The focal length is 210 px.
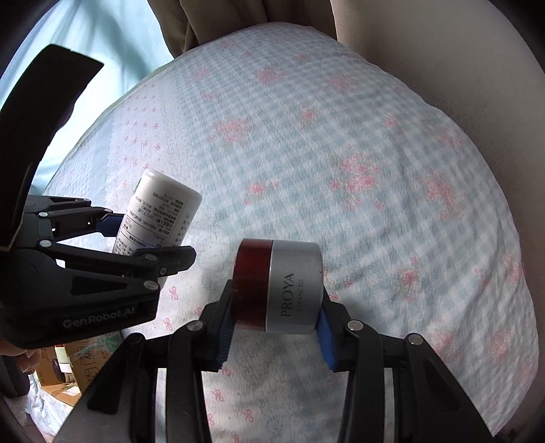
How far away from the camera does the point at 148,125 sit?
0.29 m

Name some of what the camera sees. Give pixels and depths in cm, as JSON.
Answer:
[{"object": "cream jar", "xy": [278, 285], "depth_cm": 9.4}]

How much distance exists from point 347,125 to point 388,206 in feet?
0.34

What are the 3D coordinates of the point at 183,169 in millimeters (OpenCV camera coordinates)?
(-113, -80, 237)

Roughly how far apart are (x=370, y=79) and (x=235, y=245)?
305 mm

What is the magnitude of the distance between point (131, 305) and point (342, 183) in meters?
0.19

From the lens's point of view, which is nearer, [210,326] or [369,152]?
[210,326]

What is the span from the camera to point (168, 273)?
0.398 feet

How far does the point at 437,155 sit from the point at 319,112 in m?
0.15

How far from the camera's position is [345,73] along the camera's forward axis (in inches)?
9.18

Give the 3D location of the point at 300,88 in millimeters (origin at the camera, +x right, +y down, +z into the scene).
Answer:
(37, -196, 232)

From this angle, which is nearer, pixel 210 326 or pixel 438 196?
pixel 210 326

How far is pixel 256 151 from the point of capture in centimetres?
21.8

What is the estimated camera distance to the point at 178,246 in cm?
13.5

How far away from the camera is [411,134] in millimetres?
183

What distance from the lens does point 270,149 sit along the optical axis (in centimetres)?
21.5

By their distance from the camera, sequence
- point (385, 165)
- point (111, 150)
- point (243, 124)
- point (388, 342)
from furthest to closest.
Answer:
point (111, 150) → point (243, 124) → point (385, 165) → point (388, 342)

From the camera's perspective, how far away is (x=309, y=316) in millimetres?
94
